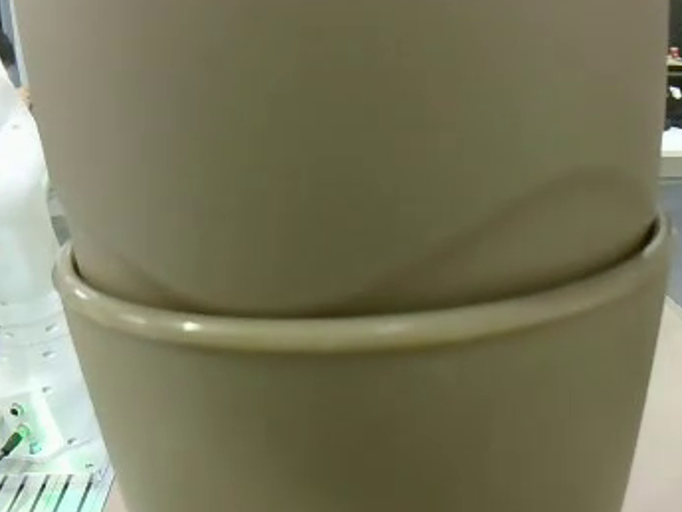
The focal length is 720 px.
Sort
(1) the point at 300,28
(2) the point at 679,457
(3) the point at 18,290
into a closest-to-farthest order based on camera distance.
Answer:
(1) the point at 300,28
(2) the point at 679,457
(3) the point at 18,290

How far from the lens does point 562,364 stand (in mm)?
66

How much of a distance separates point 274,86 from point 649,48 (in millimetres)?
37

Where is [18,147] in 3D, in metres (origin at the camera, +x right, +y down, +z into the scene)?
(-0.350, -0.123, 0.726)

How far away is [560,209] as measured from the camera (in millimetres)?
63

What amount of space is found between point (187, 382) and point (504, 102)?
38 millimetres

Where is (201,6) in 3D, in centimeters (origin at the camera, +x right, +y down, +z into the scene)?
(-1.1, -2.0, 5.4)

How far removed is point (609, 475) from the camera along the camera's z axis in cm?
8.0

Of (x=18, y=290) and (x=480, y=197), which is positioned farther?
(x=18, y=290)

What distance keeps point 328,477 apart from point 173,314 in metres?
0.02

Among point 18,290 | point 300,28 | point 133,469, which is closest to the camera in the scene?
point 300,28

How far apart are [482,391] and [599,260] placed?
0.02 metres

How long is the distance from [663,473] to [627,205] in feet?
1.77

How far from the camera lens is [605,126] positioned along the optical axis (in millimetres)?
63

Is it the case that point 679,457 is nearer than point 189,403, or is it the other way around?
point 189,403

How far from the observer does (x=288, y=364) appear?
6.3 cm

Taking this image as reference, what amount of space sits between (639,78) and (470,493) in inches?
1.75

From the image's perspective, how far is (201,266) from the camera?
0.208 feet

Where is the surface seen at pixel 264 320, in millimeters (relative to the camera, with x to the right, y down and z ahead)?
(-7, 6, 64)

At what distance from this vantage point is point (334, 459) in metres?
0.07

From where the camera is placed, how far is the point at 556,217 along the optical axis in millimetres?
63

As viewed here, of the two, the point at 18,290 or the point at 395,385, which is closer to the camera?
the point at 395,385

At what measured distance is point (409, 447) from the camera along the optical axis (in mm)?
66
